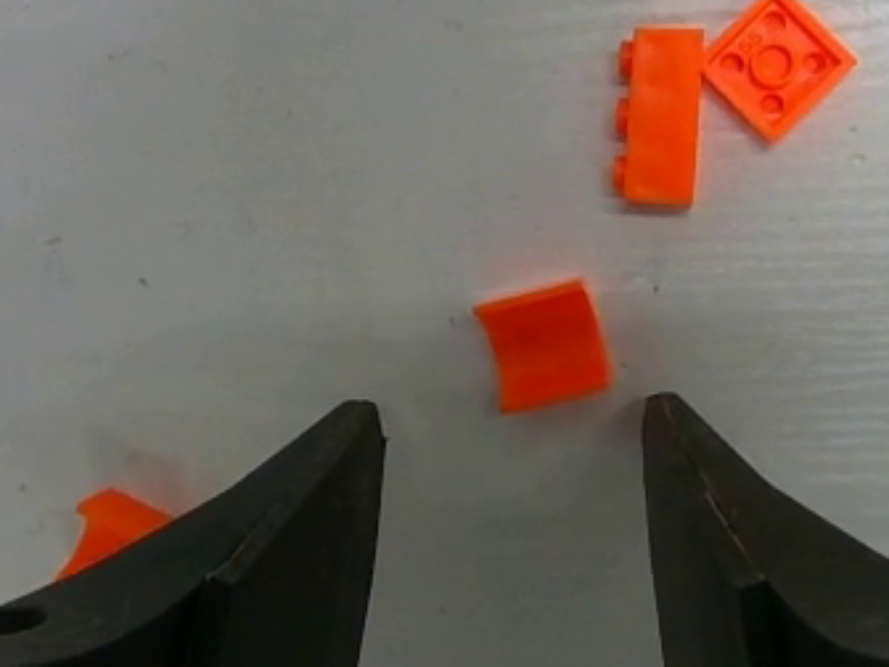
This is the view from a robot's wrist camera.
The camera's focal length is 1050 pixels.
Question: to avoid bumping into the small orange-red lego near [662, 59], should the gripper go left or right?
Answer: left

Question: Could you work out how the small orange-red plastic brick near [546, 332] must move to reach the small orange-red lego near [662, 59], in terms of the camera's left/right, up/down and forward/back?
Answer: 0.016 m to the right; 0.037 m up; 0.008 m back

